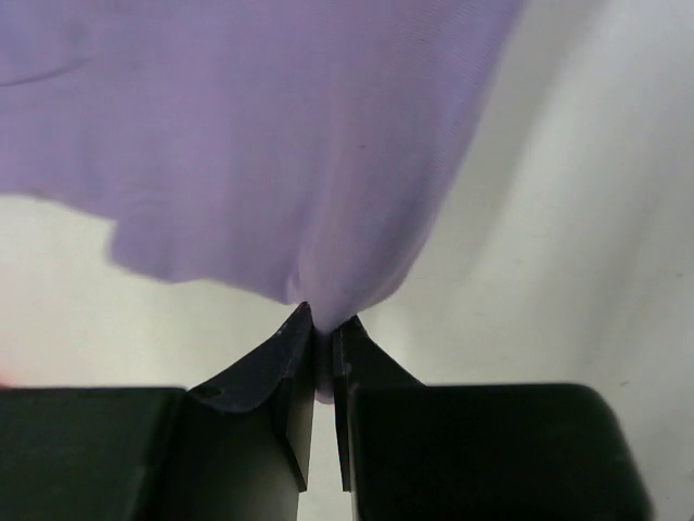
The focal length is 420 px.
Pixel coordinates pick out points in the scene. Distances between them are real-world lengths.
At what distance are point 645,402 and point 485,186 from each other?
128mm

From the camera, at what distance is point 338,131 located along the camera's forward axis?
0.581ft

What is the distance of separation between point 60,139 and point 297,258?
0.148m

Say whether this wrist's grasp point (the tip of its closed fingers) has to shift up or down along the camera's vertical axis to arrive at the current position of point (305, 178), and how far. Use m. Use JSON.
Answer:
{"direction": "up", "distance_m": 0.057}

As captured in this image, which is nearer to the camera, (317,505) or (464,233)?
(317,505)

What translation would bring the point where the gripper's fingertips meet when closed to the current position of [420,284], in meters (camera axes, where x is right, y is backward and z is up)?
(0.044, -0.054, 0.008)

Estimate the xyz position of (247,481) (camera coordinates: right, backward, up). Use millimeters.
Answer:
(-11, -50, -26)

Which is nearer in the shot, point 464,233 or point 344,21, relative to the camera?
point 344,21

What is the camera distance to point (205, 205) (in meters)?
0.220

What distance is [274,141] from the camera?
0.191 meters

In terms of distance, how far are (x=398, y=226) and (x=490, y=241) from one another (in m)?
0.040

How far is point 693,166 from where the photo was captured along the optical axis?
0.147 metres

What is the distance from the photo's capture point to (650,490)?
215mm

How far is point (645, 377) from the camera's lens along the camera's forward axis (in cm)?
18.9

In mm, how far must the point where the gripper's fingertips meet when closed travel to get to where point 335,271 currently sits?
40

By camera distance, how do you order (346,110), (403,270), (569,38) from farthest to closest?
(403,270), (346,110), (569,38)

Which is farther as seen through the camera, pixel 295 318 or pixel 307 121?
pixel 307 121

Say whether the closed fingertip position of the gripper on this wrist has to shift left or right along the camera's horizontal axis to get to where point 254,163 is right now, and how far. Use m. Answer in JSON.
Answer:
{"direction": "left", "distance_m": 0.035}

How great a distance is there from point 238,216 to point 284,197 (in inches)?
1.19

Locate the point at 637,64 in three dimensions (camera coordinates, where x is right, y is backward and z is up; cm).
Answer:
(9.9, -13.9, 6.7)

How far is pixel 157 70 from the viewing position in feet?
0.632

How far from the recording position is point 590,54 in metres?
0.142

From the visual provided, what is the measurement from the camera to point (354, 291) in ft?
0.591

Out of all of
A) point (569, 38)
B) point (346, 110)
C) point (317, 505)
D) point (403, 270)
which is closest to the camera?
point (317, 505)

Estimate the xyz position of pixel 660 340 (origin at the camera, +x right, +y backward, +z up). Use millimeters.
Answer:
(138, -179, -31)

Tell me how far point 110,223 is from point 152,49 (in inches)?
4.22

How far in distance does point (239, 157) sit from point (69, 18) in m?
0.099
